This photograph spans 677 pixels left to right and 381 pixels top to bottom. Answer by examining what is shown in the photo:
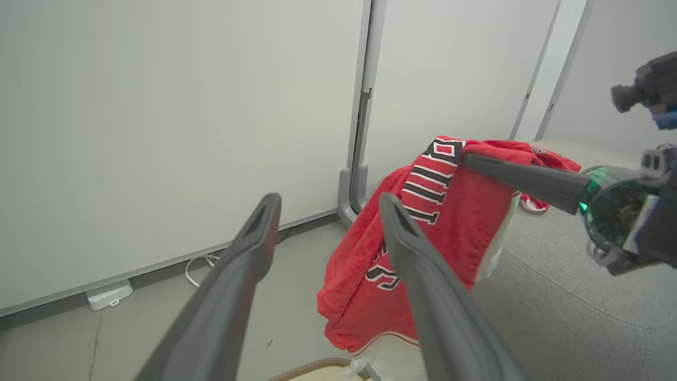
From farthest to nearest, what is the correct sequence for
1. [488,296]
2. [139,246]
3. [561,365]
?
[139,246] → [488,296] → [561,365]

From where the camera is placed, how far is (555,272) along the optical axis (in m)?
0.357

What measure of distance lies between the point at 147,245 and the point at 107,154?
0.797 feet

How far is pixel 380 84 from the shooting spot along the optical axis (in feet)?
2.657

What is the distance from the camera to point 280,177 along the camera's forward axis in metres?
0.758

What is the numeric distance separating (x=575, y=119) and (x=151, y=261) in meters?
1.734

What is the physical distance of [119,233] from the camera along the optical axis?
0.578 m

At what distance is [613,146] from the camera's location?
1059mm

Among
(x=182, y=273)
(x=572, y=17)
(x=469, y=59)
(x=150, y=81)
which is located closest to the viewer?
(x=150, y=81)

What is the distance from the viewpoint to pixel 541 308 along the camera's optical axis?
1.138 ft

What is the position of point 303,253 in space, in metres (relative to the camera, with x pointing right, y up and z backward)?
(-0.114, -0.228, -0.842)

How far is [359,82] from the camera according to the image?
30.26 inches

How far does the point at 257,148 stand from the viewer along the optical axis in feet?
2.230

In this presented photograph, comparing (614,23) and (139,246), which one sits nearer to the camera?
(139,246)

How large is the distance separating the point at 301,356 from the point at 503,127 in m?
1.406

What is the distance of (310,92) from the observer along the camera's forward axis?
69.5cm

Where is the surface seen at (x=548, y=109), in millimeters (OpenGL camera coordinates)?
(1035, 368, -1242)

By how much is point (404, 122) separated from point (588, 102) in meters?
0.901

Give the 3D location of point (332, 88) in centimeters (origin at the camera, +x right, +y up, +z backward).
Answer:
(-1.6, 26.9, -72.9)

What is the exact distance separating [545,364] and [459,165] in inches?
14.02

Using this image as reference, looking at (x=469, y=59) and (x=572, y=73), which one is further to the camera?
(x=572, y=73)

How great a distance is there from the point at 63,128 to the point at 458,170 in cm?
65.9

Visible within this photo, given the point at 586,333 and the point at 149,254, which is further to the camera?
the point at 149,254
